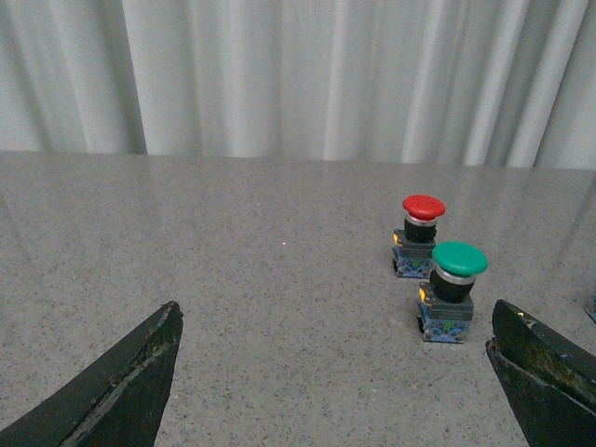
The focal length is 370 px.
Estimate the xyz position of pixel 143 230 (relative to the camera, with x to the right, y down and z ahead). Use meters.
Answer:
(-0.183, 0.002, 0.441)

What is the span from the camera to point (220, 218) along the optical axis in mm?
472

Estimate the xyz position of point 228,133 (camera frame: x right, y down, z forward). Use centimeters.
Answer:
(-12.5, -17.2, 67.1)

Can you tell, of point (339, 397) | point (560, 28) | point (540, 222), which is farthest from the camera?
point (560, 28)

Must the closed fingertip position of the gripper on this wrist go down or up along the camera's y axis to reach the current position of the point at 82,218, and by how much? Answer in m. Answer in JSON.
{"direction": "up", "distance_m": 0.035}

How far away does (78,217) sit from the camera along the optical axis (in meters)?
0.466

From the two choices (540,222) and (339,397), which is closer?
(339,397)

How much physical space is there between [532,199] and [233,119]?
49.5cm

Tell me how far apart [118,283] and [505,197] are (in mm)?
532

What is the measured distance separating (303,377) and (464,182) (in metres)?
0.466

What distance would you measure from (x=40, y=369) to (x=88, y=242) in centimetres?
18.1

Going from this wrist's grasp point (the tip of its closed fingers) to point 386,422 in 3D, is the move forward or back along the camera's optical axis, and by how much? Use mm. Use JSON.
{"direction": "forward", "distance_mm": 132}

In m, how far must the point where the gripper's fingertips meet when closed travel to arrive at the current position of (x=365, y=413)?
0.172

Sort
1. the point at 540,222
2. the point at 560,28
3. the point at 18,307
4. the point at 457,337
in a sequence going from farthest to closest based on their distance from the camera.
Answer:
the point at 560,28
the point at 540,222
the point at 18,307
the point at 457,337

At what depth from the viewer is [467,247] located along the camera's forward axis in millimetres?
270

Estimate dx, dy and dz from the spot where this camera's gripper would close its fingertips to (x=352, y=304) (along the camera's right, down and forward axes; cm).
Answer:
(4.0, 4.6, 23.2)

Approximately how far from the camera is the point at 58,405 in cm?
6.3

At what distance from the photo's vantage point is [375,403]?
0.245 metres

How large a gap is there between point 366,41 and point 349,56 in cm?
3.5

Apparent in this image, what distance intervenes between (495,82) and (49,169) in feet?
2.473

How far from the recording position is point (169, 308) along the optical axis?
0.092m

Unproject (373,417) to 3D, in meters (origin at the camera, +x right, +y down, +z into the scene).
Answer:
(0.049, 0.121, 0.236)

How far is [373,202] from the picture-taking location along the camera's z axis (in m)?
0.525

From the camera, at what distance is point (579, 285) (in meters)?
0.366

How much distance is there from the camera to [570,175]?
647 millimetres

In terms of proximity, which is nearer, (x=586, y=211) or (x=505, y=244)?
(x=505, y=244)

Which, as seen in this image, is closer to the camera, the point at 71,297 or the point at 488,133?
the point at 71,297
